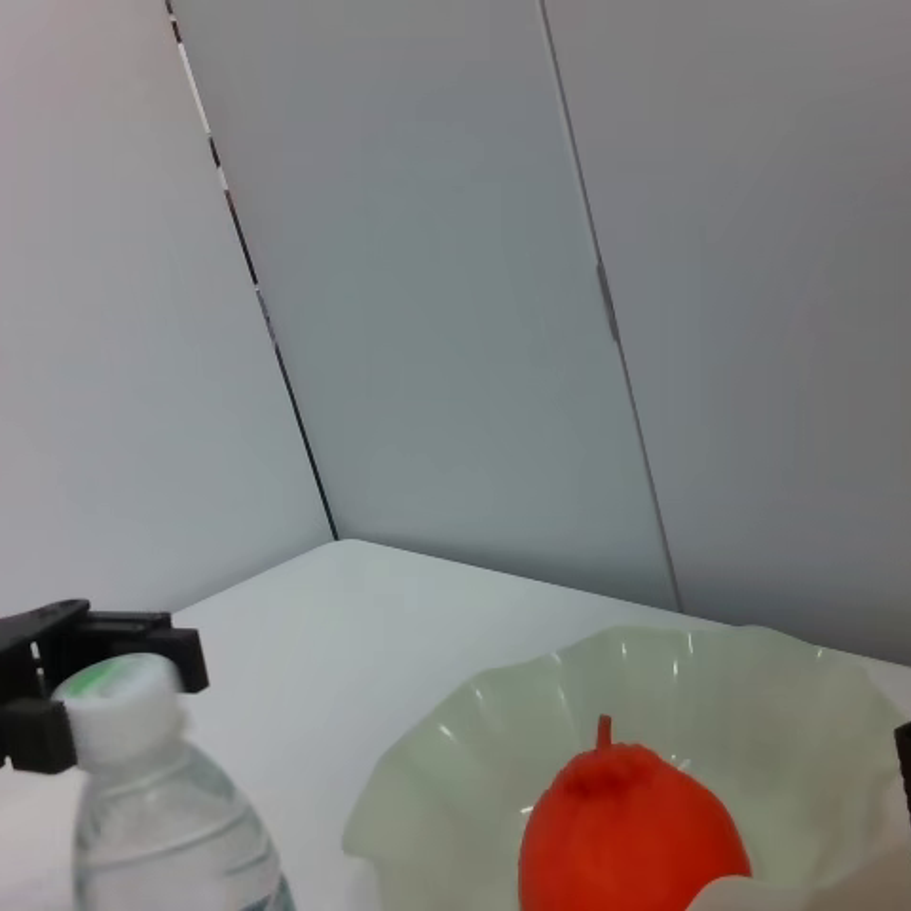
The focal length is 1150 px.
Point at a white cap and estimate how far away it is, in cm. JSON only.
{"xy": [120, 703], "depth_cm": 32.0}
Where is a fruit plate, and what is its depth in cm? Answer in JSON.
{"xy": [775, 720], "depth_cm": 49.9}
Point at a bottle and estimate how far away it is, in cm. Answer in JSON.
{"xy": [171, 839], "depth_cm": 32.7}
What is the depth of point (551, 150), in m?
0.669
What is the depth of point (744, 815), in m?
0.488
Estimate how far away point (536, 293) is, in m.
0.728
